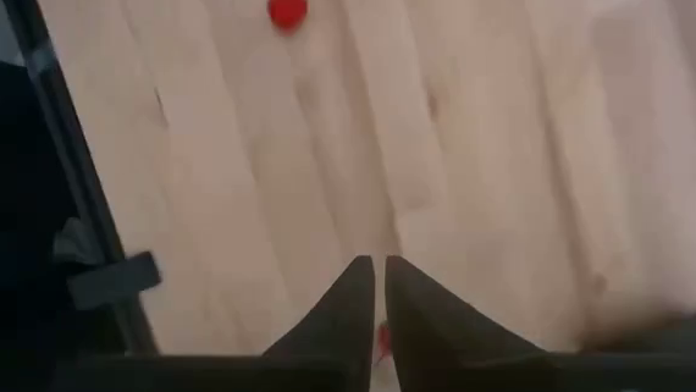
Estimate the camera's range to the spot at pixel [462, 241]. Answer in cm. Leave out the unit. -> 30.7
Need the closer of the spot at pixel [587, 49] and the tiny red ball at [286, 9] to the camera. -> tiny red ball at [286, 9]
Which lies at the greater depth: the spot at pixel [222, 259] or the spot at pixel [618, 235]? -> spot at pixel [618, 235]
How far back from the lens is the spot at pixel [667, 178]? Answer in cm. Leave out the unit. -> 33.2
How far away from the viewer does the spot at pixel [163, 255] sit? Answer in cm. Leave out the unit. -> 28.2
camera to the spot at pixel [581, 158] distance pls
Answer in cm. Leave out the unit. -> 32.1
